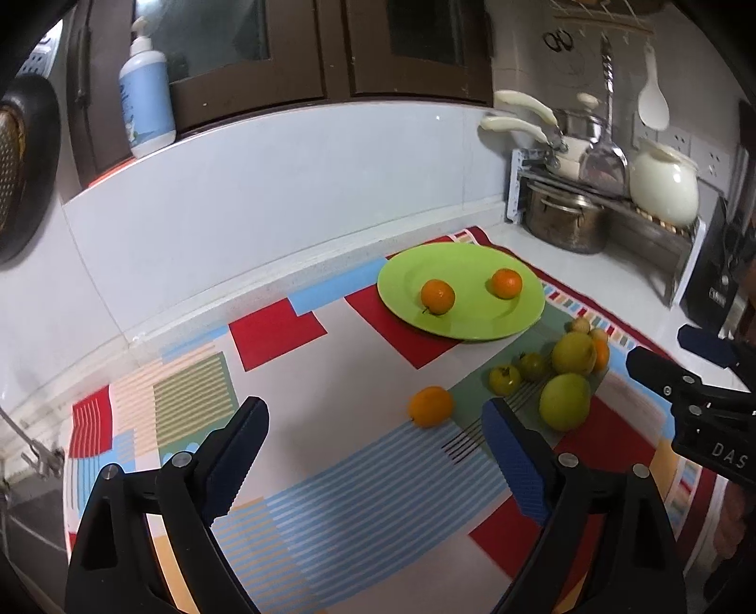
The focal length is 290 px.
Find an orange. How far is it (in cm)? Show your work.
Pixel: (437, 295)
Opposite edges: (424, 283), (450, 309)
Apparent size = √((450 − 424)² + (309 − 283)²) = 37 px
Actual size ≈ 4.0 cm
Depth = focal length × actual size / apparent size = 290 × 4.0 / 37 = 31.4 cm
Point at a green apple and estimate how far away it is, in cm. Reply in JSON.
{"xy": [565, 397], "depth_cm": 18.9}
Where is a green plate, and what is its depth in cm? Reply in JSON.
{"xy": [478, 316], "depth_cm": 32.8}
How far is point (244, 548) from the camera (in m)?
0.151
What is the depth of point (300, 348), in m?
0.317
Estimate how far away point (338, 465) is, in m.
0.210
